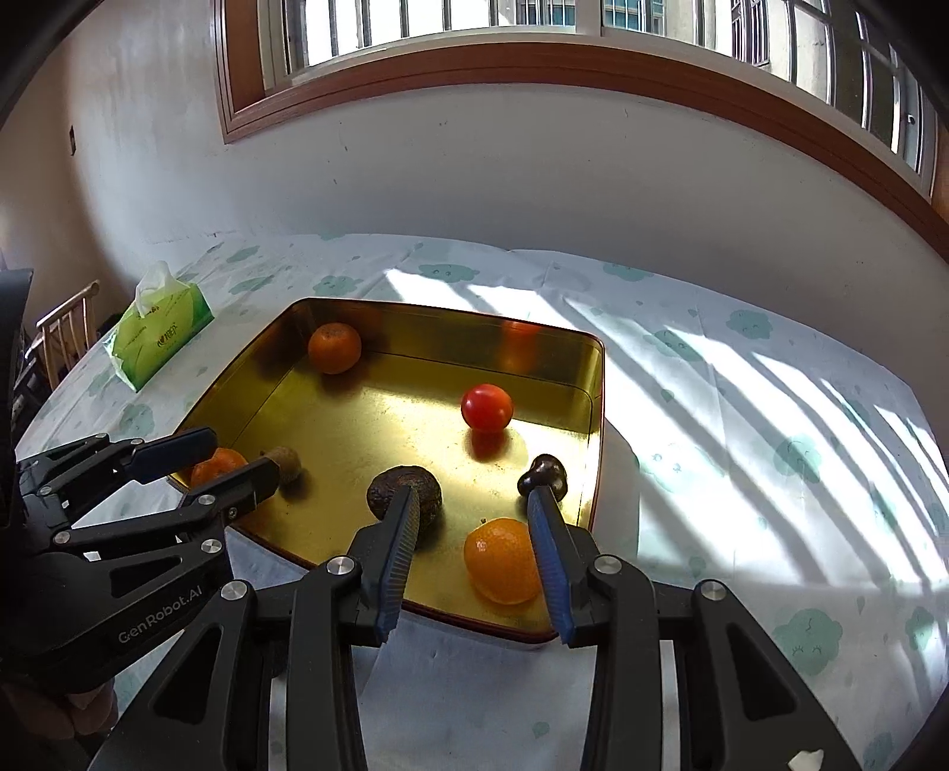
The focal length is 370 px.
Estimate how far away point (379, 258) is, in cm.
41.4
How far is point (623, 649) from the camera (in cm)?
5.1
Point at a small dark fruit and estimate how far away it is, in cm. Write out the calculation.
Location: (543, 472)
Edges: (520, 476), (567, 479)
Span in the image = √((567 - 520)² + (479 - 476)²) = 47 px
Actual span ≈ 2.5 cm
Distance from the camera = focal length · actual span / span in the image = 370 · 2.5 / 47 = 19.7 cm
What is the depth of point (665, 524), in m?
0.179
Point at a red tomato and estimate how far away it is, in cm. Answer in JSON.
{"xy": [487, 407], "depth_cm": 21.2}
